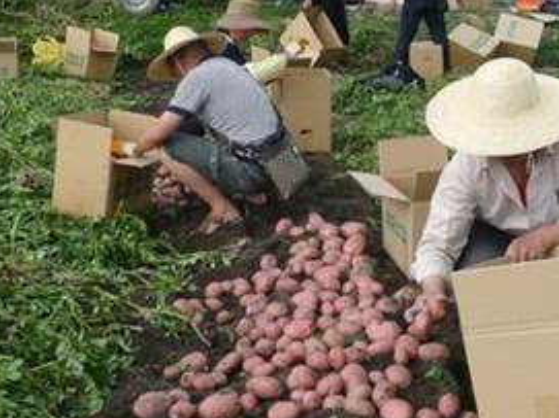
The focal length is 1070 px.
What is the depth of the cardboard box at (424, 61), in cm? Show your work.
Edge pixels: (428, 40), (428, 83)
Actual span ~ 33.8 cm
Span in the image = 83 - 40 = 43 px
Depth = focal length * actual span / span in the image = 1070 * 33.8 / 43 = 841.1 cm
